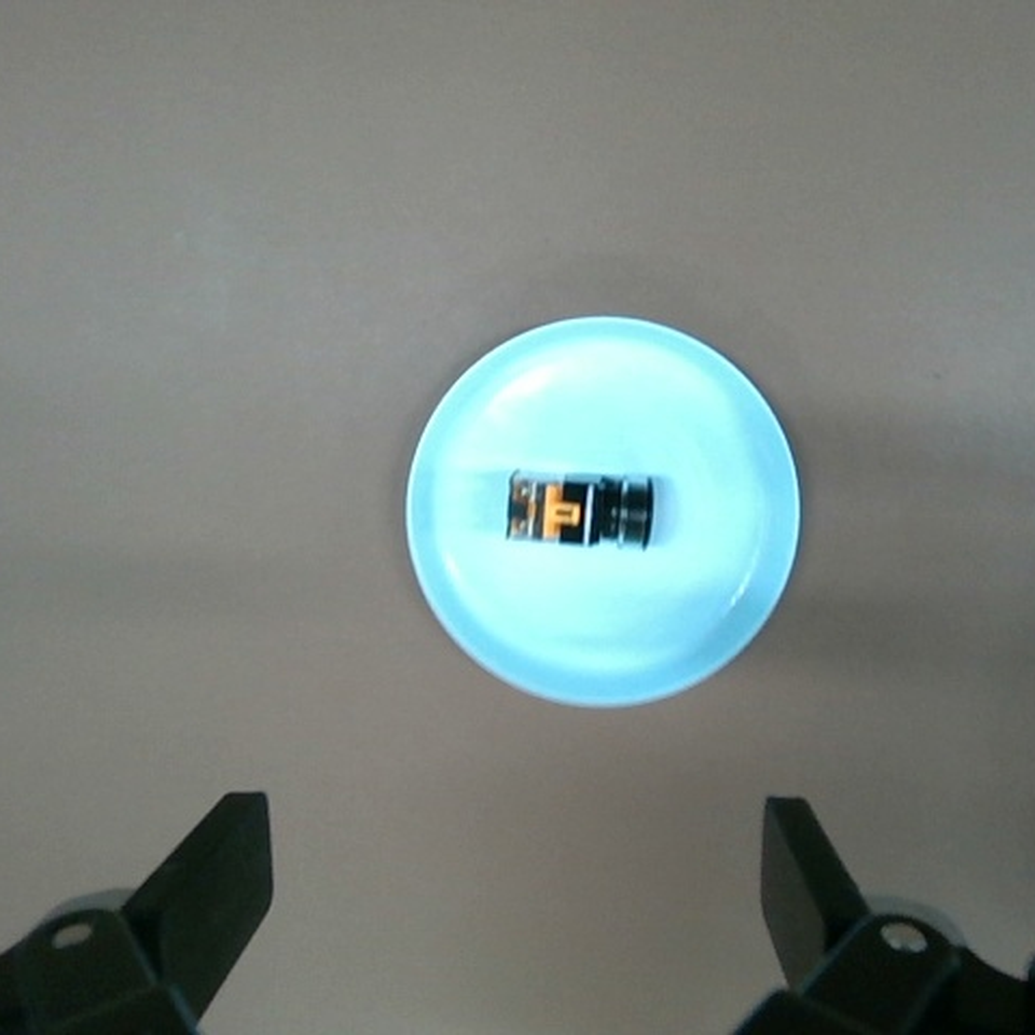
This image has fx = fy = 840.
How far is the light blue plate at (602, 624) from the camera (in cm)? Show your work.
Real size ≈ 18.6 cm
Edge pixels: (408, 512), (798, 512)
Apparent size = 798 − 408 = 390 px
Depth = focal length × real size ÷ apparent size = 840 × 18.6 ÷ 390 = 40.1 cm
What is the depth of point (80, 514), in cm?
42.4
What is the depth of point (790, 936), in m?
0.133
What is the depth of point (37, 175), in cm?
39.6
